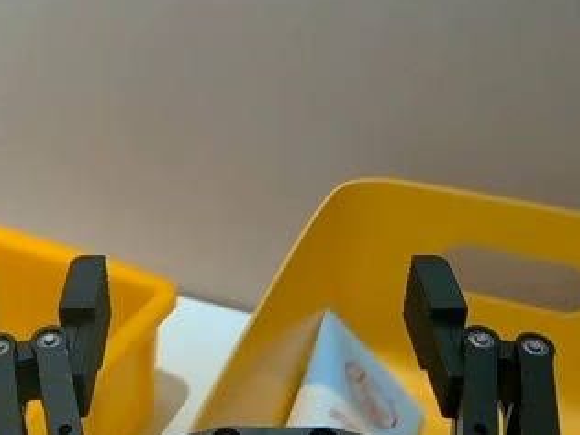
Question: From the viewpoint of this shot, is the white tube at (x=351, y=390) under 500 mm away?
Answer: yes

Question: Say whether the spot at pixel (x=404, y=373) is located less than 180 mm from the camera that shot this.
Answer: no

Question: Tell me which of the spot at pixel (x=94, y=318) and the spot at pixel (x=349, y=336) sits nearer to the lens. Tell me briefly.
Answer: Going with the spot at pixel (x=94, y=318).

Question: Tell me if the spot at pixel (x=206, y=360) is beyond 180 mm from the camera.
Answer: yes

Question: How far from the camera would you say the spot at pixel (x=553, y=237) is? Tell me briefly.
Answer: Looks like 396 mm.

